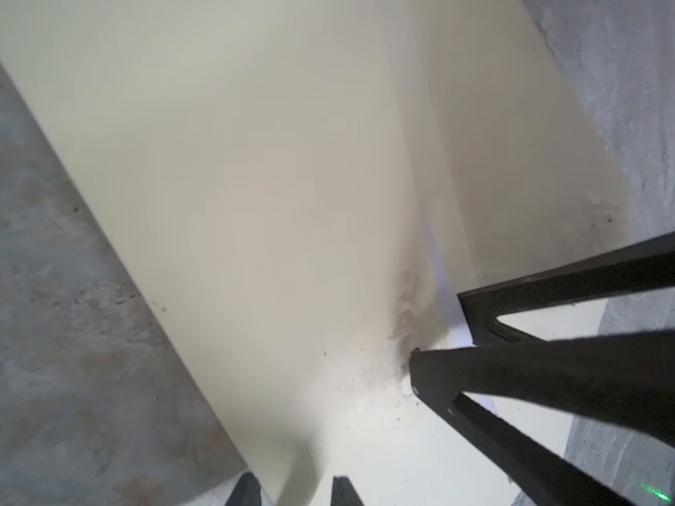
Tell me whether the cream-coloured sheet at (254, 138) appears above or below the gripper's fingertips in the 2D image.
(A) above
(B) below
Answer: A
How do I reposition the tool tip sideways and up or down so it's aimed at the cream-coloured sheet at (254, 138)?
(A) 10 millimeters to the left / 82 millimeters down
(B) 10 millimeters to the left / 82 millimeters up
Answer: B
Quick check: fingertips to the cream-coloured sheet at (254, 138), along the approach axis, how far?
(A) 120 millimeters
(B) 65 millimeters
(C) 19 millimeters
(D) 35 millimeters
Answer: D
